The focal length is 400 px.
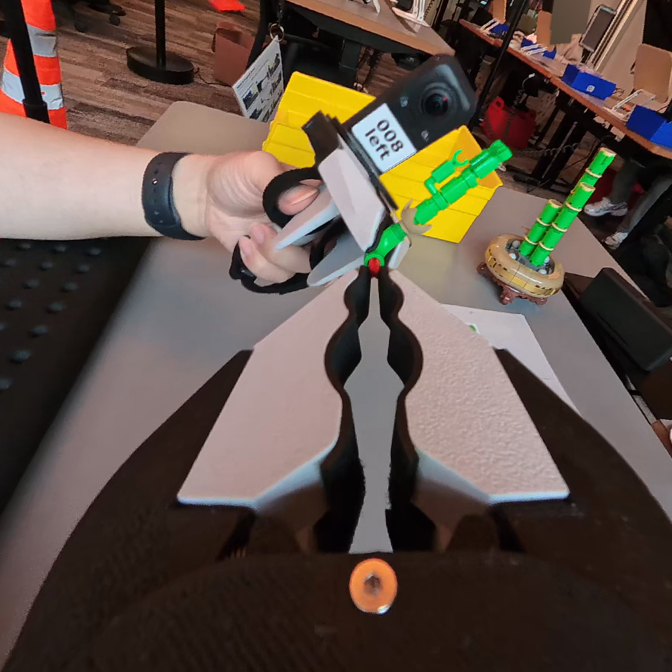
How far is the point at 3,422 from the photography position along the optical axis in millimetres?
243

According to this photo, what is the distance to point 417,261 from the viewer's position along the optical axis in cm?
48.9

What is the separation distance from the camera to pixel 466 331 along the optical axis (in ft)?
0.323

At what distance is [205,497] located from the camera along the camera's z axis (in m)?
0.070

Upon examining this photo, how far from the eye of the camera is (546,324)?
46.3 cm

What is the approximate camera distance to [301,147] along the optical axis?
1.515ft

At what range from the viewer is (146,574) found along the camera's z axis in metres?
0.061

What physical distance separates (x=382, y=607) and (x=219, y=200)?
0.262 metres

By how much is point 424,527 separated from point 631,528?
232mm

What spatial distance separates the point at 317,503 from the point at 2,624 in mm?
216

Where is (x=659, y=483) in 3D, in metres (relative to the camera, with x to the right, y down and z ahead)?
(0.289, 0.129, 0.336)

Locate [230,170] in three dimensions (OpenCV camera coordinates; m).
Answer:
(-0.063, -0.103, 0.250)

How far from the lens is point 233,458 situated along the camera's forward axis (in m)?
0.075

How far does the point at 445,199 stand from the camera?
0.475ft

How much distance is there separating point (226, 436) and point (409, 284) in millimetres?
67

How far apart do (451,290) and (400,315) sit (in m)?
0.384

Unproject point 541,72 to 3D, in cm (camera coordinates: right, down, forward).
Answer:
(143.9, -184.1, 251.0)

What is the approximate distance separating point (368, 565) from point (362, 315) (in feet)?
0.257
